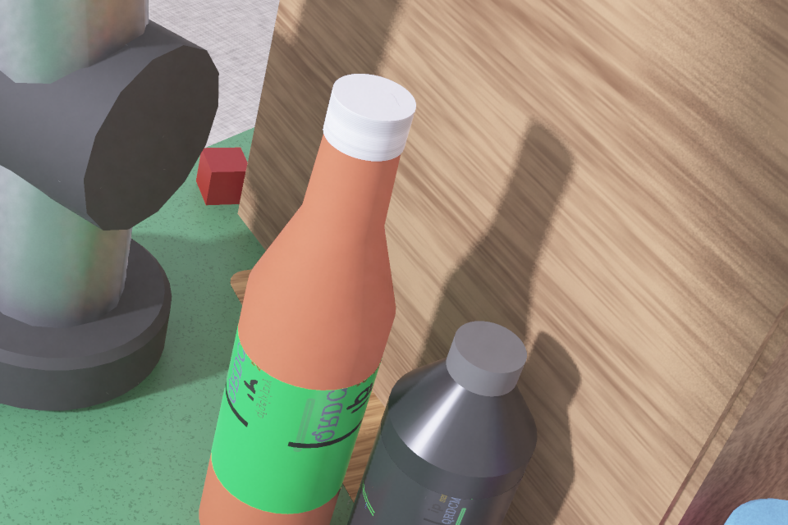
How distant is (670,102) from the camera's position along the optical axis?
0.444m

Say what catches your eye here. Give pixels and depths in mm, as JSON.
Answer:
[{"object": "bottle", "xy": [313, 325], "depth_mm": 461}]

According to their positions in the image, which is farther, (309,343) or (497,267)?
(497,267)

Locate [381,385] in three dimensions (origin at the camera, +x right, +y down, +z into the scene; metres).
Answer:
(-0.007, 0.064, 0.644)

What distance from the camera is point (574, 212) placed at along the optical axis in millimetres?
497

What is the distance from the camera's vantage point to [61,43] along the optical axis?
48.2cm

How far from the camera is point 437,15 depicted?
0.547 meters

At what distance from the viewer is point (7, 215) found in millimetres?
548

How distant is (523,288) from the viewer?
533 millimetres

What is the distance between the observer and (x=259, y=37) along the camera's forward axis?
7.699ft

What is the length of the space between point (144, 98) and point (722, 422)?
262 millimetres

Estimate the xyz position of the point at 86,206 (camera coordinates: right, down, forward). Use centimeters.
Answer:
(-12.7, -2.3, 50.7)

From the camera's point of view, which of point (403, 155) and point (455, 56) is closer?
point (455, 56)

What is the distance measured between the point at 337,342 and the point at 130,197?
0.131 metres

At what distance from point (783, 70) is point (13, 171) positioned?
320 millimetres

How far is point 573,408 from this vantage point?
520 millimetres

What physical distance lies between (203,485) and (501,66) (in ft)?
0.780

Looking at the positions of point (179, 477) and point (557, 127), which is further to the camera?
point (179, 477)
